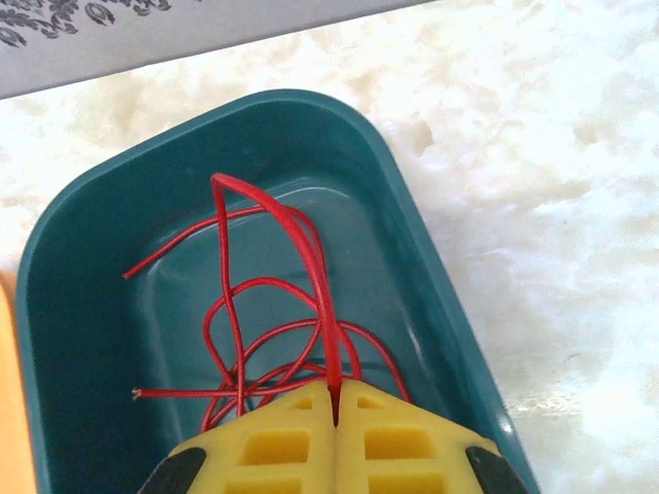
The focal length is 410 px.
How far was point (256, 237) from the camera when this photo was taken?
0.22m

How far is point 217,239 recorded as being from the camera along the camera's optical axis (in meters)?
0.22

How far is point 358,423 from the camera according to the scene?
0.234 ft

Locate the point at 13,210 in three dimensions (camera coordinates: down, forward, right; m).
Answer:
(-0.027, 0.261, -0.206)

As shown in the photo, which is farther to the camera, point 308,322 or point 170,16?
point 170,16

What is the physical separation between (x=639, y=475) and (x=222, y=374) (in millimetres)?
189

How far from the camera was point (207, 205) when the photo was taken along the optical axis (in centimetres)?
21.7

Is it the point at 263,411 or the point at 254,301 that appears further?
the point at 254,301

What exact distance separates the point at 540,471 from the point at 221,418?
147mm

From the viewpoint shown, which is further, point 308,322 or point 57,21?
point 57,21

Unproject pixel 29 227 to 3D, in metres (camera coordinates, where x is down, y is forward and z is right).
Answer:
(-0.015, 0.255, -0.191)

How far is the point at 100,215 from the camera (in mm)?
185

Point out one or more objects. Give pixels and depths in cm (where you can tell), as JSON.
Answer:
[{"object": "teal oval plastic tray", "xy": [72, 216], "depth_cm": 17.7}, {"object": "thin red wires", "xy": [321, 278]}]

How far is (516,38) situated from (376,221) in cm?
12.8

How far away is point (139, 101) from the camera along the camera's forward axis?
0.847ft

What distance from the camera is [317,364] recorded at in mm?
195

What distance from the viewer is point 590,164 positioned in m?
0.19

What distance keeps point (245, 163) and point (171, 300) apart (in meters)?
0.09
